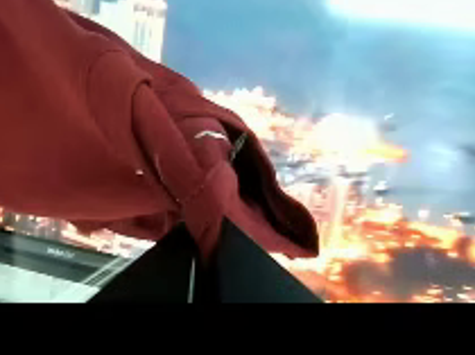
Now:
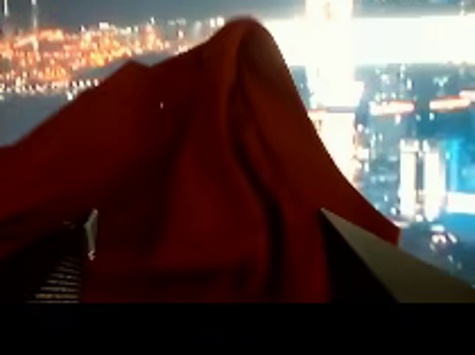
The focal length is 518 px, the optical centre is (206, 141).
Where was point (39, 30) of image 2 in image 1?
out of view
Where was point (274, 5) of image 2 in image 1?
out of view
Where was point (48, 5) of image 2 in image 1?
out of view
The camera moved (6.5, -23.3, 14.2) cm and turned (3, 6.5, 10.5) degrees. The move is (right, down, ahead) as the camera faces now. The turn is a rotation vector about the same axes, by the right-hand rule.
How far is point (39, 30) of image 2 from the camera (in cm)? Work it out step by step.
Match in image 1: out of view, so can't triangulate
Depth ≈ 33.5 cm
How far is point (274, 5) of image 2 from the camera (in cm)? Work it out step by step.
Match in image 1: out of view, so can't triangulate
Depth ≈ 31.2 cm
